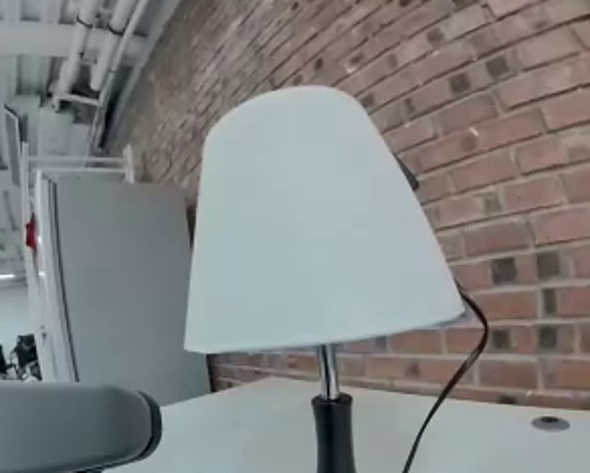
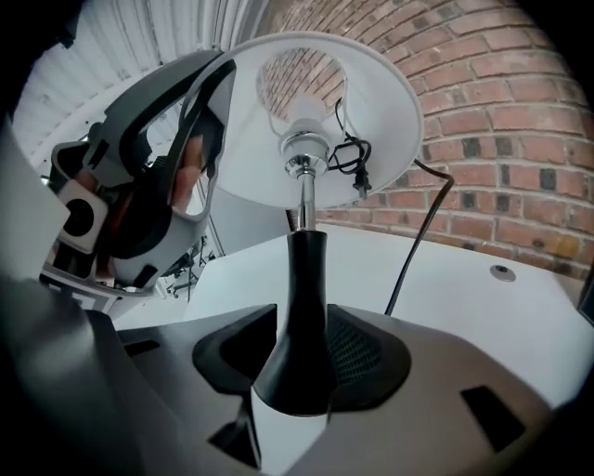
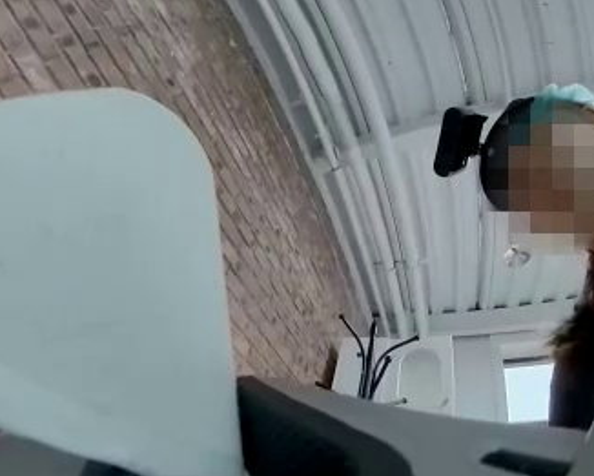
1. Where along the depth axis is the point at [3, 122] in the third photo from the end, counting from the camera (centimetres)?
Roughly 198.9 centimetres from the viewpoint.
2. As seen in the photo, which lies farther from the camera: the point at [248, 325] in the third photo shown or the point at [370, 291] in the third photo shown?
The point at [370, 291] in the third photo shown sits farther back.
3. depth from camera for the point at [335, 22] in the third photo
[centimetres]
About 105.4 centimetres from the camera.
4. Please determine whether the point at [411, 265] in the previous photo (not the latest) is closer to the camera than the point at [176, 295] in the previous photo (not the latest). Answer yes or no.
yes
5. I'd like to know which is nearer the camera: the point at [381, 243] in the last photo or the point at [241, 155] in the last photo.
The point at [241, 155] in the last photo is nearer.
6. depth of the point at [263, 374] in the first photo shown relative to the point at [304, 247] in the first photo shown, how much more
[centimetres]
76.5 centimetres farther.
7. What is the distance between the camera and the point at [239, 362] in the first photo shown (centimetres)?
Approximately 102.5 centimetres.
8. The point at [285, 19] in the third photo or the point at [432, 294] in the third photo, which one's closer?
The point at [285, 19] in the third photo is closest.
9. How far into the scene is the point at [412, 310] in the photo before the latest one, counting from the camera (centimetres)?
The point at [412, 310] in the photo before the latest one sits about 15.6 centimetres away.
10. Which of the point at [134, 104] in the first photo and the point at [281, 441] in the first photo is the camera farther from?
The point at [134, 104] in the first photo is deeper.
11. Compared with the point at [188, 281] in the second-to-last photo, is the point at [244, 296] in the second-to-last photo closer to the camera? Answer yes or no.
yes
